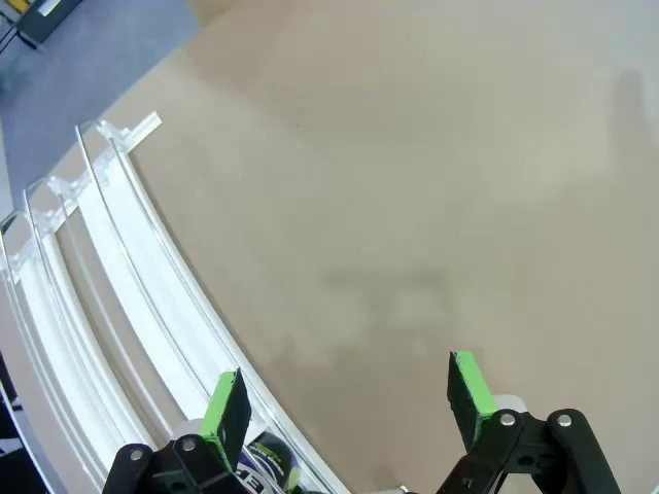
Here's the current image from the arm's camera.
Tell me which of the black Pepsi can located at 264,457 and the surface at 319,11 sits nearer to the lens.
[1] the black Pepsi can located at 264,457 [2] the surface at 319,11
1
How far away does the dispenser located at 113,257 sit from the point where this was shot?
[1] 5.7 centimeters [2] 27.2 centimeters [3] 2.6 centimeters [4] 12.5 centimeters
2
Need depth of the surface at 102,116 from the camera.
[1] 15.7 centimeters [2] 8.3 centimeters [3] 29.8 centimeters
3
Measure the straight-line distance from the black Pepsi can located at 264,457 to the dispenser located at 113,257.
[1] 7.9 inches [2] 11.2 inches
1
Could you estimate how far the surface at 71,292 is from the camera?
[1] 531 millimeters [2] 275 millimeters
2
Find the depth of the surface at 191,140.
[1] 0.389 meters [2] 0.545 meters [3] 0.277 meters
3
